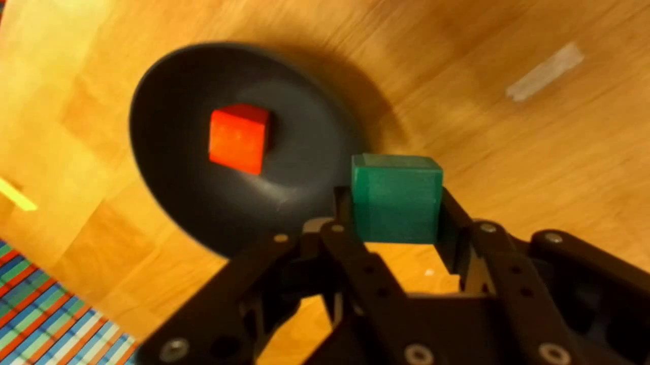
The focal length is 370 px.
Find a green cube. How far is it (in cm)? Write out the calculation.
Pixel: (397, 192)
Opposite edges: (352, 197), (441, 200)
Apparent size = √((441 − 352)² + (200 − 197)²) = 89 px
Actual size ≈ 3.6 cm
Depth = focal length × actual size / apparent size = 370 × 3.6 / 89 = 15.0 cm
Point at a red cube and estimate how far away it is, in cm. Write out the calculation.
Pixel: (236, 142)
Opposite edges: (233, 169), (242, 104)
Apparent size = √((242 − 233)² + (169 − 104)²) = 66 px
Actual size ≈ 5.2 cm
Depth = focal length × actual size / apparent size = 370 × 5.2 / 66 = 29.2 cm
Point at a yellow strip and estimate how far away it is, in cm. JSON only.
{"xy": [17, 195], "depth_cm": 46.8}
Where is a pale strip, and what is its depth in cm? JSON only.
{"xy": [545, 70], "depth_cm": 22.8}
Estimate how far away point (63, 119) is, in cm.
37.3
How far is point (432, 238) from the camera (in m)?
0.15
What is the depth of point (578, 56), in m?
0.22
